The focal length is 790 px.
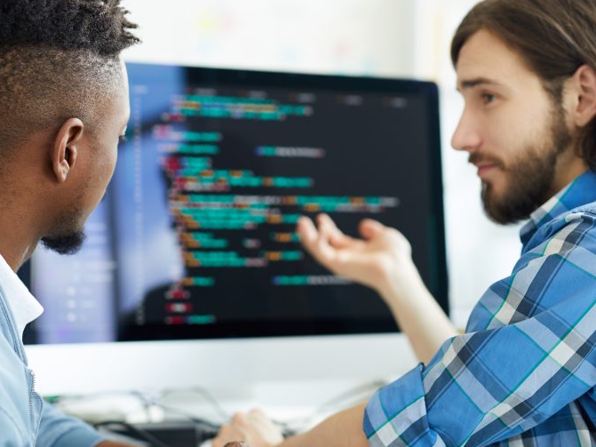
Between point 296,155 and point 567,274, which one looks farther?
point 296,155

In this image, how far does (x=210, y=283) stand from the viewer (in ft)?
4.04

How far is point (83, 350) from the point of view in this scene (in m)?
1.17

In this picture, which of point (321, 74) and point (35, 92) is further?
point (321, 74)

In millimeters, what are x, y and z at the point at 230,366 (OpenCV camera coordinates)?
(-105, 222, 1244)

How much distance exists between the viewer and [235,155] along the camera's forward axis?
124 centimetres

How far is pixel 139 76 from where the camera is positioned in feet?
3.94

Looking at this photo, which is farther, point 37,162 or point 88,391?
point 88,391

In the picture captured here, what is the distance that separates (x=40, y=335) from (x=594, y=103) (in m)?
0.84

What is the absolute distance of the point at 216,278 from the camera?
123cm

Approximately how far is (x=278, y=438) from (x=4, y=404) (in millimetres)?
592

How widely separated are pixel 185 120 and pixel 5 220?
1.72 ft

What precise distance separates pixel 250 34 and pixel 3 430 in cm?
306

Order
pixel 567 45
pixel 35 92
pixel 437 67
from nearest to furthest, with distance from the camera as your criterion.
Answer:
pixel 35 92 < pixel 567 45 < pixel 437 67

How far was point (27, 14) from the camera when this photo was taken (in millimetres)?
709

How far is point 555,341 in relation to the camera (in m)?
0.80

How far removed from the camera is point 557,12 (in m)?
1.07

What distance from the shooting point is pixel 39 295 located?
3.75 ft

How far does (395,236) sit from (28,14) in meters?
0.76

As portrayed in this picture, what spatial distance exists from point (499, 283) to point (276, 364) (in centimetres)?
51

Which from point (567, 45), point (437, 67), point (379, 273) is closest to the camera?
point (567, 45)

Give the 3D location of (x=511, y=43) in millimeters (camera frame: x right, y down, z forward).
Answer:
(298, -251, 1099)

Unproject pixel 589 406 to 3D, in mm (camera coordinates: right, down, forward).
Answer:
(316, 198, 868)
